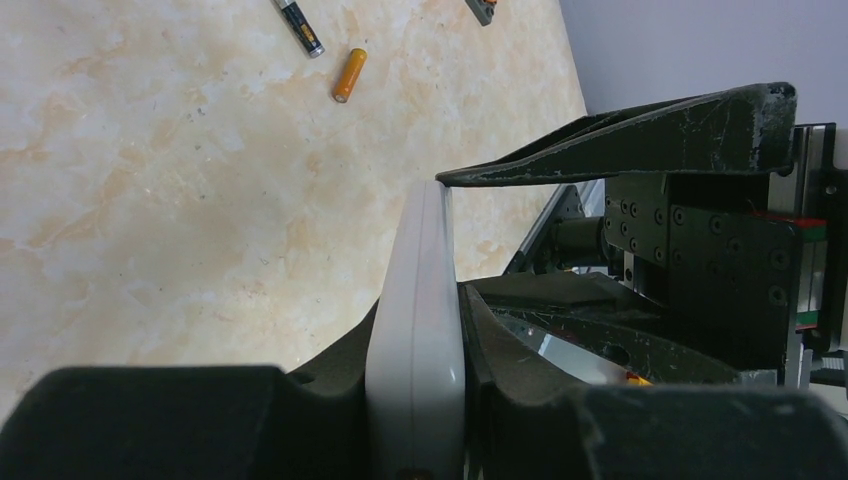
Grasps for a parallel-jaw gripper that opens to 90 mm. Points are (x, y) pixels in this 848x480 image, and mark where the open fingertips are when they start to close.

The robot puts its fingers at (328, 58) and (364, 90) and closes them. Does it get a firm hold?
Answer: Yes

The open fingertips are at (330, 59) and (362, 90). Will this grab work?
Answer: Yes

